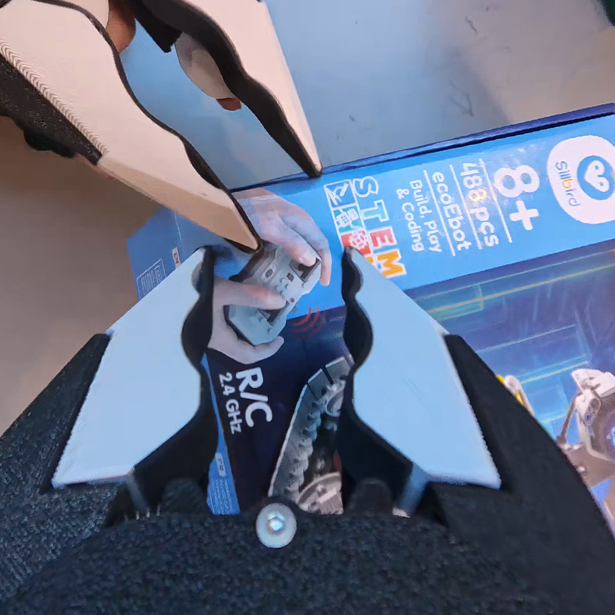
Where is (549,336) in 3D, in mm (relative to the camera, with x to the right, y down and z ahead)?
(105, 12, 171)

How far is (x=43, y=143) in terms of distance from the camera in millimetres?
206

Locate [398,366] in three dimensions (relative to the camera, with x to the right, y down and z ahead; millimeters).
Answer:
(20, 13, 85)

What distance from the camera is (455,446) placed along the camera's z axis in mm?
70

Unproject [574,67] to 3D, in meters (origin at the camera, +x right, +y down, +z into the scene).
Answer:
(0.179, -0.162, 0.252)

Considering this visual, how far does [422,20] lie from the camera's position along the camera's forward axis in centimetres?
24.1

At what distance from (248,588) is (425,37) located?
0.302 metres

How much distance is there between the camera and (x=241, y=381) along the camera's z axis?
0.467 feet

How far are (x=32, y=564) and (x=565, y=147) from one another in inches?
9.18

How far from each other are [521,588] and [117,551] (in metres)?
0.052

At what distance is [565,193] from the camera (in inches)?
6.94

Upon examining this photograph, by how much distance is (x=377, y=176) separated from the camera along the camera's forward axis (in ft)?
0.523

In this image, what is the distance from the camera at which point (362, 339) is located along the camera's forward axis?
0.331ft

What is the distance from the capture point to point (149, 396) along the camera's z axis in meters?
0.074

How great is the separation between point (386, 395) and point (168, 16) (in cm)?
13.9

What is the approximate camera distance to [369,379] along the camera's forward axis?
0.082 meters
